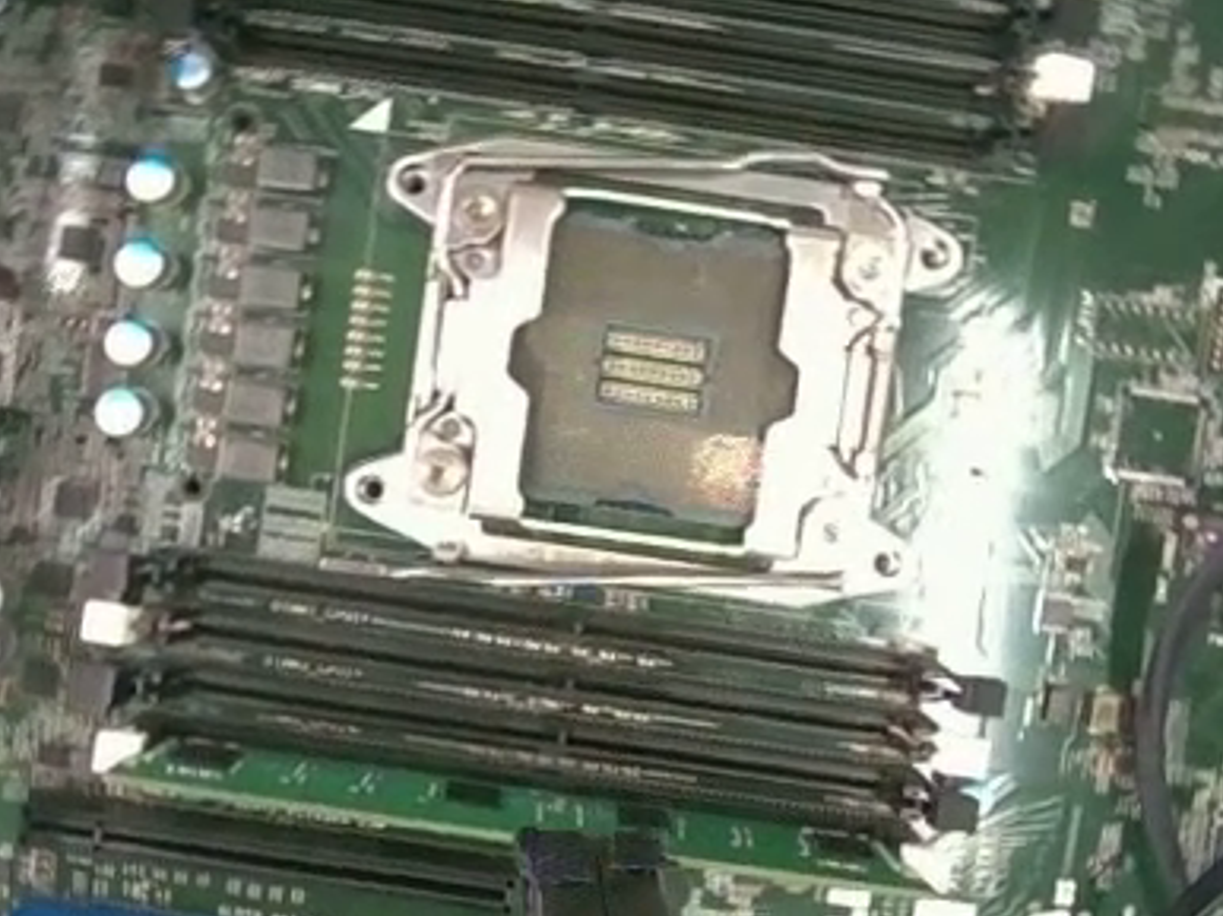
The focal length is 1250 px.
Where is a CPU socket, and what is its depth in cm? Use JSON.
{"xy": [654, 337], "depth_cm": 22.5}
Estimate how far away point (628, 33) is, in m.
0.22
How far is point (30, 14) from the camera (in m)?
0.23
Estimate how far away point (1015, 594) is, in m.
0.23
